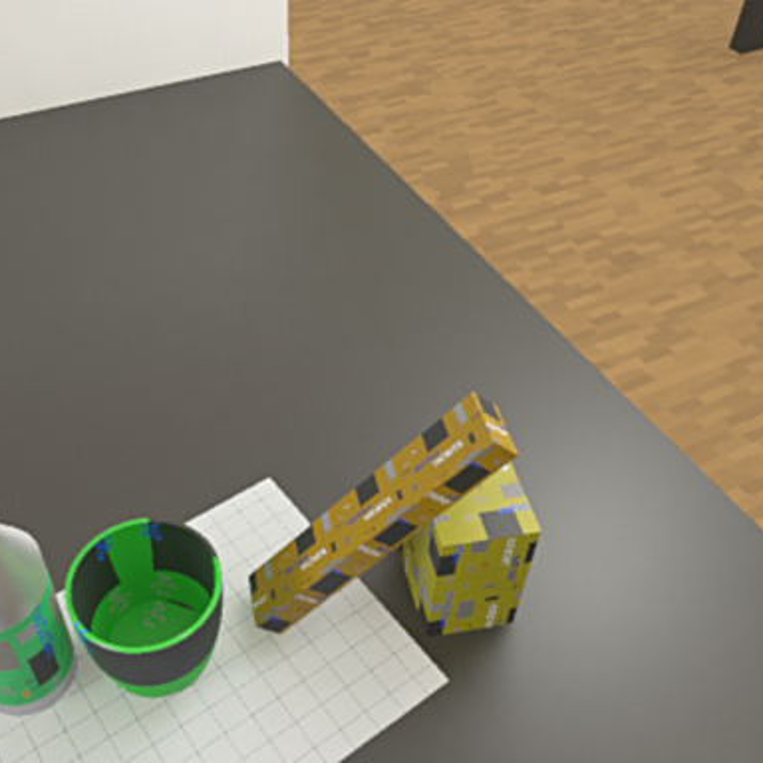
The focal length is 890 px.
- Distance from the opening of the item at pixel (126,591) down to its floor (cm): 8.0 cm
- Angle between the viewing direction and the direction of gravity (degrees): 46 deg
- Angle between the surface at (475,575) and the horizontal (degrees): 90 deg
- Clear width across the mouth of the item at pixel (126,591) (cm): 9.5 cm
